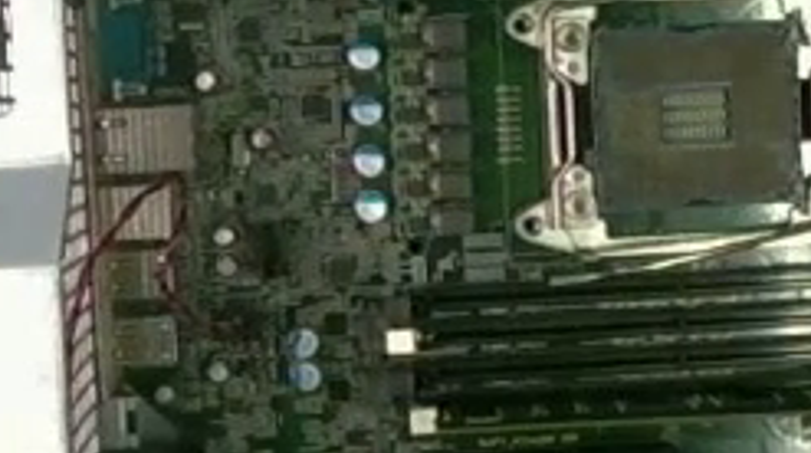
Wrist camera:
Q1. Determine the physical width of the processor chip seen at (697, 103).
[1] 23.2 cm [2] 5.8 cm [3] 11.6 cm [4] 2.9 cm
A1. 2

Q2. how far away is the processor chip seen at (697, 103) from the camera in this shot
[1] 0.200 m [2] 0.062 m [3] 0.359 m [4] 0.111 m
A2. 3

